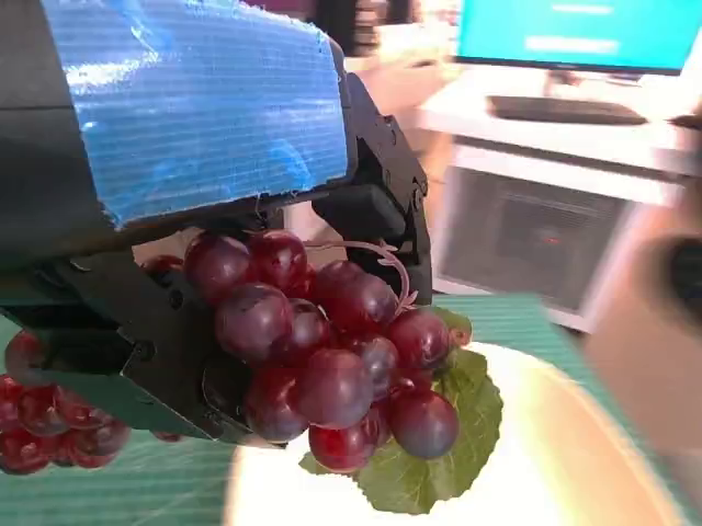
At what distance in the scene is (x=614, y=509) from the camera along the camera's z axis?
0.261 meters

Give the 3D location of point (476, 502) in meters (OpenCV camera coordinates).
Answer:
(0.084, 0.156, 0.282)

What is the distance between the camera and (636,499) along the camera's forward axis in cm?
25.1

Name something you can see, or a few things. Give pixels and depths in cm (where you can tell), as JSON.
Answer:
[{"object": "grapes", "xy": [329, 361]}, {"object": "green leaf", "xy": [468, 422]}, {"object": "plate", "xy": [550, 449], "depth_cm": 30.7}]

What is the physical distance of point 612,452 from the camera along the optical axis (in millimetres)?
274

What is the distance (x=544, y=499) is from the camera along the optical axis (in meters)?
0.286

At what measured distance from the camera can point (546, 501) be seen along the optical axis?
0.934ft

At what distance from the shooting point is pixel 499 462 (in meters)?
0.307

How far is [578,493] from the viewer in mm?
281

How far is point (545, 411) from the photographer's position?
1.051 ft
